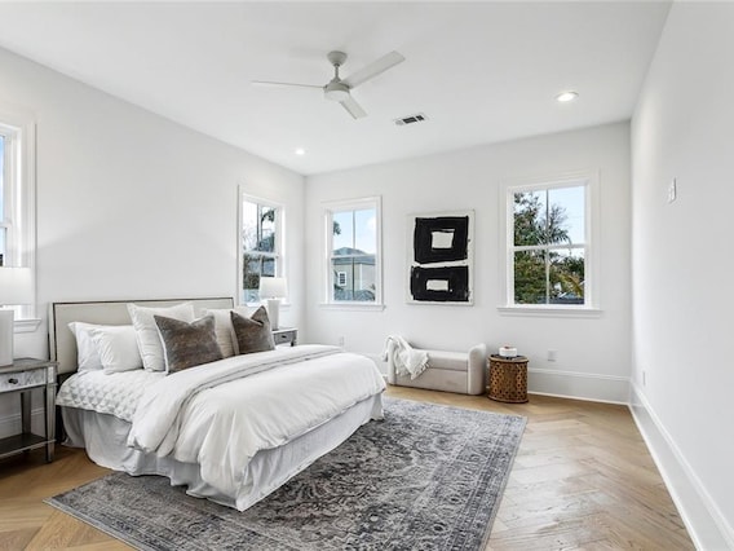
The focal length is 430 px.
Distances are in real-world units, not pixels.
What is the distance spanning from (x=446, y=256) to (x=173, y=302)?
3077mm

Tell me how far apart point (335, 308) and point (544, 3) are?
4.28 m

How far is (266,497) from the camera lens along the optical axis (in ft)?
7.81

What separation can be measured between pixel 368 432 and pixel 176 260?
99.2 inches

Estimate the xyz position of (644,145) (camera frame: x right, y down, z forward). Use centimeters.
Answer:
(222, -104, 353)

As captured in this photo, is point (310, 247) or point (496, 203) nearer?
point (496, 203)

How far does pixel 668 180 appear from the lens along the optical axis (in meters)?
2.69

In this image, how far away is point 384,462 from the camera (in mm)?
2893

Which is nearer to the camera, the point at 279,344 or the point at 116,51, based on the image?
the point at 116,51

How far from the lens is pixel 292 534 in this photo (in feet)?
6.71

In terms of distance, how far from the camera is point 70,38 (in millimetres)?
2776

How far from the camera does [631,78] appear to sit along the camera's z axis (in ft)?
11.2

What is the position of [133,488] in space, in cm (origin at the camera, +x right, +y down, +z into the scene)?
(-137, 125, 246)

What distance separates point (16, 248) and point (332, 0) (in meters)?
2.79

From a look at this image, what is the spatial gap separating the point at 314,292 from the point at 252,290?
106cm

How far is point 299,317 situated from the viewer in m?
6.06

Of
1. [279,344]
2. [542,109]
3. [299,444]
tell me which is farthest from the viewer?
[279,344]

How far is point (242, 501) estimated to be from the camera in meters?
2.23

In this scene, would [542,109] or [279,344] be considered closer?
[542,109]

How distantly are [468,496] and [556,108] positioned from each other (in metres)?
3.39

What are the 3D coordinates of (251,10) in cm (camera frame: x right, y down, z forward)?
(-69, -157, 253)

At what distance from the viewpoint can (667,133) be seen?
2.70m

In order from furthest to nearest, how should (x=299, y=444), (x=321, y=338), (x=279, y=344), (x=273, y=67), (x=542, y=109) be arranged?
(x=321, y=338), (x=279, y=344), (x=542, y=109), (x=273, y=67), (x=299, y=444)
